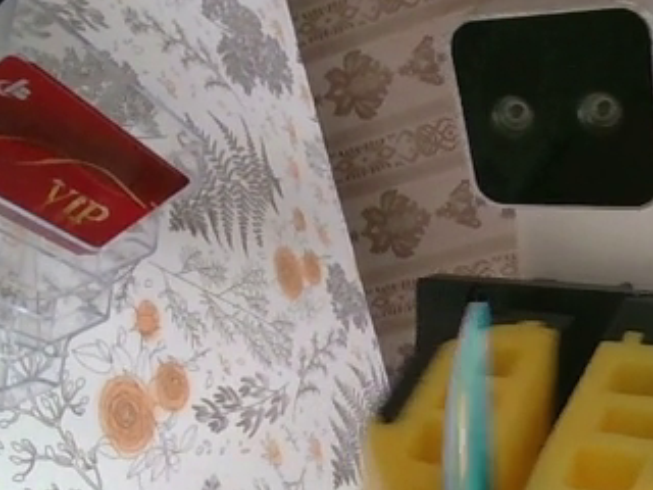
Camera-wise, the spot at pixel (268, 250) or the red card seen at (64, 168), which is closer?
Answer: It's the red card seen at (64, 168).
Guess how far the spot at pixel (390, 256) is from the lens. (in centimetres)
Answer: It's roughly 78.8 centimetres from the lens.
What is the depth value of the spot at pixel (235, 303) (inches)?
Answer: Estimated at 20.8 inches.
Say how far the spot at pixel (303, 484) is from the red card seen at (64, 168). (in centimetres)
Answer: approx 31.5 centimetres
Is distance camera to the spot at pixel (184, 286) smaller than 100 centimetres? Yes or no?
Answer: Yes
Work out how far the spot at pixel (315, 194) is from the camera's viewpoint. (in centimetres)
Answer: The depth is 68.2 centimetres.
